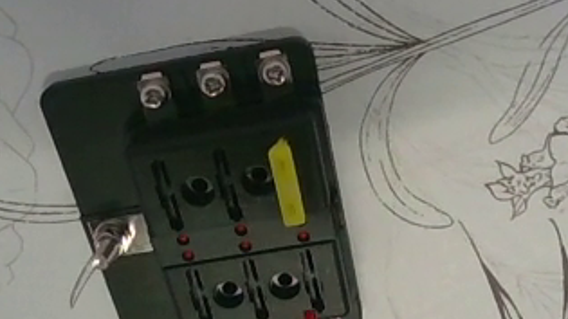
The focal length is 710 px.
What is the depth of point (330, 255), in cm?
18.2
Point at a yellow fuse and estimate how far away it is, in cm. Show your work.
Location: (282, 163)
Edge pixels: (277, 143), (296, 226)
Span in the image = sqrt((296 - 277)^2 + (226 - 143)^2) = 85 px
Real span ≈ 2.0 cm
Distance = focal length * real span / span in the image = 710 * 2.0 / 85 = 16.7 cm
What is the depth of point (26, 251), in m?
0.203
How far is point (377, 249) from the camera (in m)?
0.203
